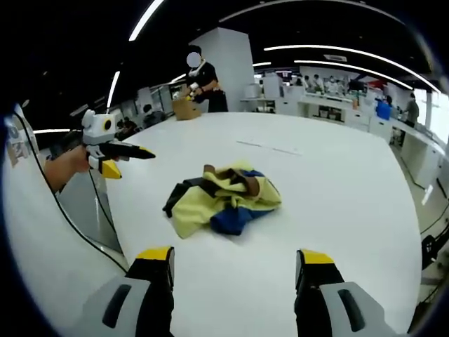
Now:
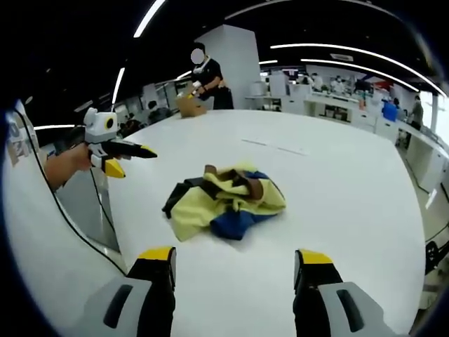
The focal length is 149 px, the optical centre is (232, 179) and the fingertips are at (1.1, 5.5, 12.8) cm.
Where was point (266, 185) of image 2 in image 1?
[262, 182]
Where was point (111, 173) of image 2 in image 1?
[108, 174]
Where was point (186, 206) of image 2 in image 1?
[186, 205]
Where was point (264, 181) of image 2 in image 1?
[260, 179]
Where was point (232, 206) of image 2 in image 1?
[231, 203]
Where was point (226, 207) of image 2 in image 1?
[225, 204]
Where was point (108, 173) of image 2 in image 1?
[105, 174]
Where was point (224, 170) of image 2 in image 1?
[222, 170]
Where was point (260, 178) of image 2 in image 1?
[256, 176]
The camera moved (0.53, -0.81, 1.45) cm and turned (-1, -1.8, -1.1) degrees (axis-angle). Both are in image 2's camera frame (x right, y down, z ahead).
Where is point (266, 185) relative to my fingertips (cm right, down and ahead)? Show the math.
Same point in image 1: (262, 182)
Lens distortion: small
With the camera's turn undone = (262, 182) rotated by (1, 1.8, 1.1) degrees = (267, 180)
Shift in y = 180 - 185 = -5 px, too small to triangulate
Depth by eye: about 25.2 cm
Right of the camera: about 6.0 cm
Down from the camera: about 1.0 cm
From the fingertips = (right, down, depth) - fingertips = (6.0, 1.0, 25.2) - (1.1, 5.5, 12.8) = (4.9, -4.5, 12.4) cm
Would the fingertips close on that exact spot? no
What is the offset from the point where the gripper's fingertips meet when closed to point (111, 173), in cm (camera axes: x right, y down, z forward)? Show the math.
Same point in image 1: (108, 174)
Lens distortion: too large to triangulate
Depth by eye: about 21.0 cm
Right of the camera: about -22.3 cm
Down from the camera: about -1.2 cm
From the fingertips = (right, down, depth) - fingertips = (-22.3, -1.2, 21.0) - (1.1, 5.5, 12.8) = (-23.4, -6.7, 8.2) cm
Would the fingertips close on that exact spot? no
